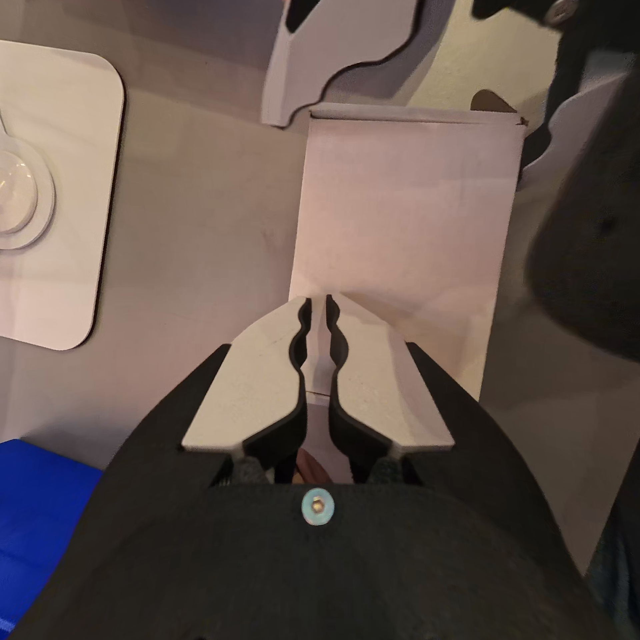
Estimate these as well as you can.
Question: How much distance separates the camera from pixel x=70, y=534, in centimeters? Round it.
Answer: 17

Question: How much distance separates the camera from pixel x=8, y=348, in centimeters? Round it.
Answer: 23

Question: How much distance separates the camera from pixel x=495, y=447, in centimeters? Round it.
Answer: 6

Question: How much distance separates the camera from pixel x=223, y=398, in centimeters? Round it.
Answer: 7

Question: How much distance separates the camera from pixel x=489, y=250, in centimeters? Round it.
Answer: 13

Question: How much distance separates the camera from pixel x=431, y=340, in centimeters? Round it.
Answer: 13

